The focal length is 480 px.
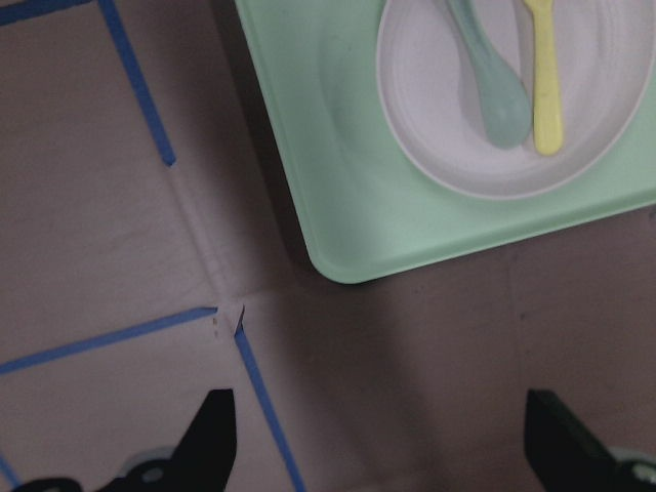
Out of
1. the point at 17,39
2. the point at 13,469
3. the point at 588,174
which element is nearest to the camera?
the point at 17,39

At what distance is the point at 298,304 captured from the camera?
39.9 centimetres

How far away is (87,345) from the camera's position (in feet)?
1.305

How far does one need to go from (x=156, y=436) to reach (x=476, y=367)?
0.961ft

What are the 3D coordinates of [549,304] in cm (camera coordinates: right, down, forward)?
(18.5, 5.2, 41.5)

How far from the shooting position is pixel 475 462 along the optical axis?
46.3cm

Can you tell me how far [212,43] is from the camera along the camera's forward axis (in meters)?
0.336

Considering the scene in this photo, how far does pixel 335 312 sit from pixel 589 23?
11.57 inches

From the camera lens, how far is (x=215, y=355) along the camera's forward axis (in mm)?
410

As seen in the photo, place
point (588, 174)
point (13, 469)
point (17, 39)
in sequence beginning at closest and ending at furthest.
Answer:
point (17, 39) < point (588, 174) < point (13, 469)

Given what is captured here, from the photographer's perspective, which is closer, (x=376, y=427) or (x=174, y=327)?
(x=174, y=327)

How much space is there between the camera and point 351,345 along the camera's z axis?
0.414 meters

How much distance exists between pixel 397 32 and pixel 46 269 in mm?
322

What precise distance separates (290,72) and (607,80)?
23.8 cm

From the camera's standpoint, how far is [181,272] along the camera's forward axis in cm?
38.6

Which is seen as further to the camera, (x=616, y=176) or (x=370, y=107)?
(x=616, y=176)

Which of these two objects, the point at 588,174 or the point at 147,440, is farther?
the point at 147,440

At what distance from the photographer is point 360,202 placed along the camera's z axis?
0.377 m

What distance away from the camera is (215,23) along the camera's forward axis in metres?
0.332

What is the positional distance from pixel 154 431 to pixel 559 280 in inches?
14.89

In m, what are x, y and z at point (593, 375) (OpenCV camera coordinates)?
(0.238, 0.121, 0.442)

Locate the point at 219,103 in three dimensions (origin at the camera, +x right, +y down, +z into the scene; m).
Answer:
(-0.084, -0.103, 0.348)
